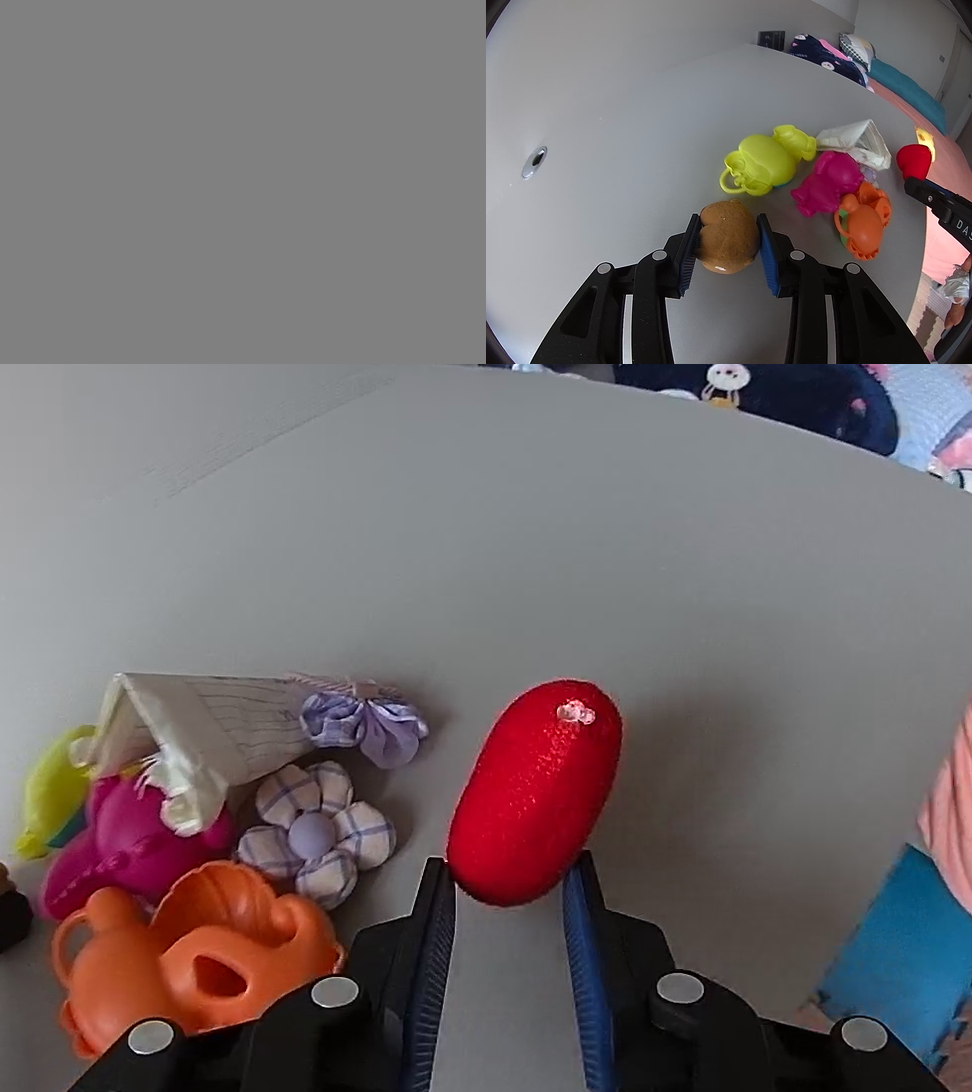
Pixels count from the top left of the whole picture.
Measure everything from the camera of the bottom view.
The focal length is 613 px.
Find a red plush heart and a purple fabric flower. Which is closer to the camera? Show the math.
Red plush heart: at (535, 788), depth ≈ 10.5 cm
Purple fabric flower: at (365, 722), depth ≈ 17.3 cm
Comparison: 10.5 < 17.3
Closer: red plush heart
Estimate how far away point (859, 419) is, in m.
0.414
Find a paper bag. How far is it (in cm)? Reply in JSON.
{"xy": [200, 731], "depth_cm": 13.1}
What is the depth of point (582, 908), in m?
0.102
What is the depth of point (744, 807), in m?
0.154
